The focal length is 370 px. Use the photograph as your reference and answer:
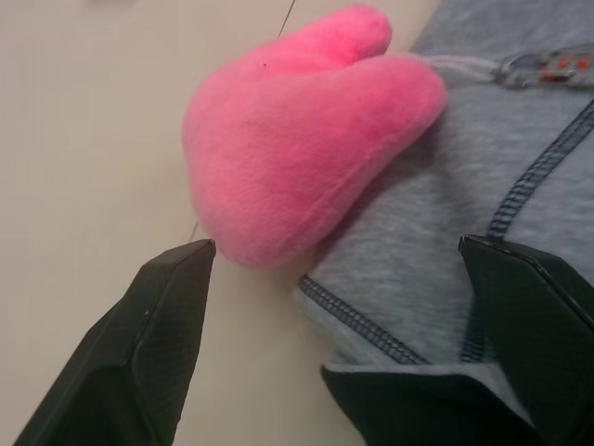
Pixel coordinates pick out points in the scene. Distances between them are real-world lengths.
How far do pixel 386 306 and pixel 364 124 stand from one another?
2.14 inches

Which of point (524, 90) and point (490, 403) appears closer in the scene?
point (490, 403)

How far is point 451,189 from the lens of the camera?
0.354ft

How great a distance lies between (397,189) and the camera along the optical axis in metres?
0.116

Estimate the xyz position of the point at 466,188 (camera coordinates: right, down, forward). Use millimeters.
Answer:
(50, -11, 107)

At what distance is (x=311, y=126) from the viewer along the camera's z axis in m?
0.107

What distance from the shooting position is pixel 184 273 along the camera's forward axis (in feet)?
0.255

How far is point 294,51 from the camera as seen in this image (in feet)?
0.417

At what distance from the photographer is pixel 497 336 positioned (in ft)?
0.271

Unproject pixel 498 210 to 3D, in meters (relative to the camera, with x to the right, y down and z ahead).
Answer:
(0.055, -0.004, 0.098)

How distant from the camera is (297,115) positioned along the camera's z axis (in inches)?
4.20

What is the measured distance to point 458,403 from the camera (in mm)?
88

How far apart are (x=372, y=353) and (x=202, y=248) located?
0.058 metres

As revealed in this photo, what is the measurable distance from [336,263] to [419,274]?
2.8cm

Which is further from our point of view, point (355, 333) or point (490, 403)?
point (355, 333)

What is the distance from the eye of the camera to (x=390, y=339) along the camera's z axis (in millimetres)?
106

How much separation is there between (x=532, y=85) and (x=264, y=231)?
0.094 m

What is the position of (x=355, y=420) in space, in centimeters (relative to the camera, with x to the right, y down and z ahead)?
(1.7, 5.9, 10.9)

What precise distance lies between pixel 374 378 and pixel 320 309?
0.028 meters

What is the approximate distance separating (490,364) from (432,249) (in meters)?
0.034
